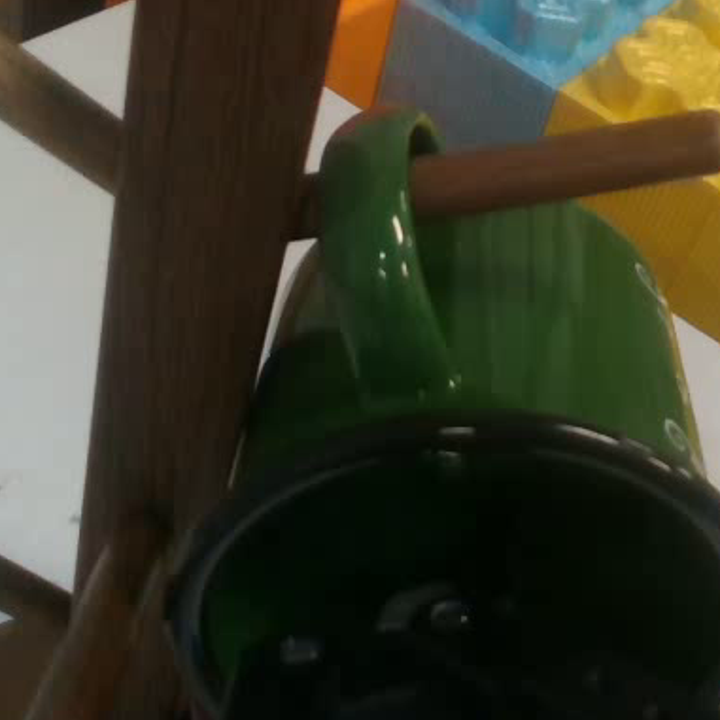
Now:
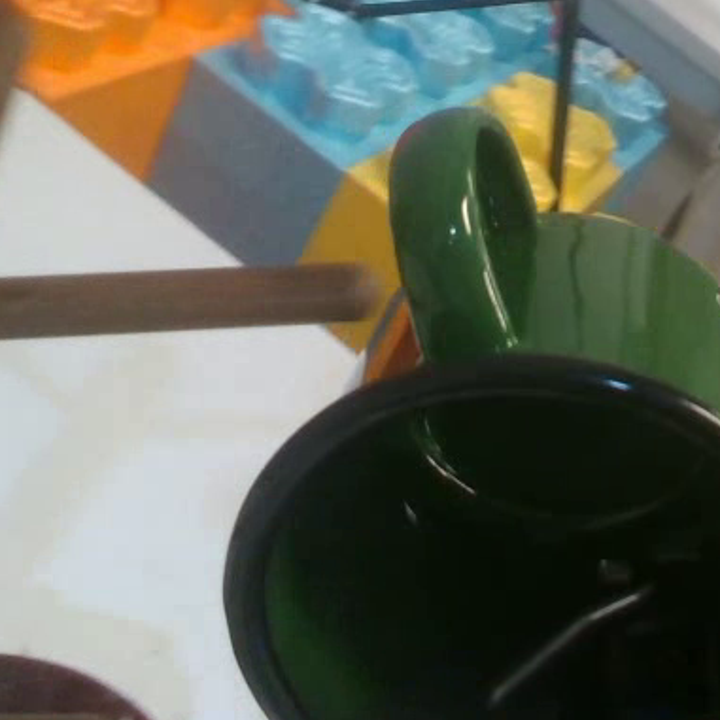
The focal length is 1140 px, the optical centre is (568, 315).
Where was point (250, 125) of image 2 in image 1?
[459, 57]
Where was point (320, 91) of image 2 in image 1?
[524, 13]
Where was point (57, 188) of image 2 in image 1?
hidden
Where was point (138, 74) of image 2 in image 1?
[351, 20]
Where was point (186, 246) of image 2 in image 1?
hidden
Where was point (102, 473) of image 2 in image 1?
hidden
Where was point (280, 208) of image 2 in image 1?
[496, 137]
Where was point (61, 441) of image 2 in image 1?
hidden
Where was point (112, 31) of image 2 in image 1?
out of view
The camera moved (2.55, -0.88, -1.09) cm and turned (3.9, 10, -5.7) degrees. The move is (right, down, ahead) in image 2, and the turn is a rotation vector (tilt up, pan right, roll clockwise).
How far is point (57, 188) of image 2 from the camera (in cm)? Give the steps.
Match in image 1: hidden, so can't triangulate
Depth ≈ 56.3 cm
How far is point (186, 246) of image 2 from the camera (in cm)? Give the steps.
Match in image 1: hidden, so can't triangulate
Depth ≈ 58.2 cm
